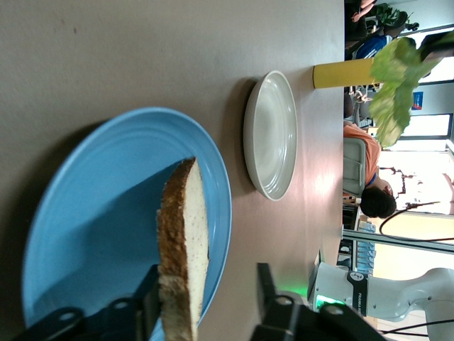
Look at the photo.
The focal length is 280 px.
**Question:** How far must the arm move sideways so the gripper is aligned with the slice near column 181, row 256?
**Answer:** 0.015 meters to the left

**Question:** which way to nudge the arm for the lettuce leaf near column 394, row 86, left or right
**Answer:** right

**Question:** I need the approach-axis distance from the fingertips to the lettuce leaf near column 394, row 86.
**Answer:** about 0.267 meters

**Question:** How far back from the lens is the slice near column 181, row 256?
**Answer:** about 0.143 meters

**Question:** Vertically, in the gripper's view, how far is the slice near column 181, row 256 from the jaws' center line?
**Answer:** 0.021 meters up

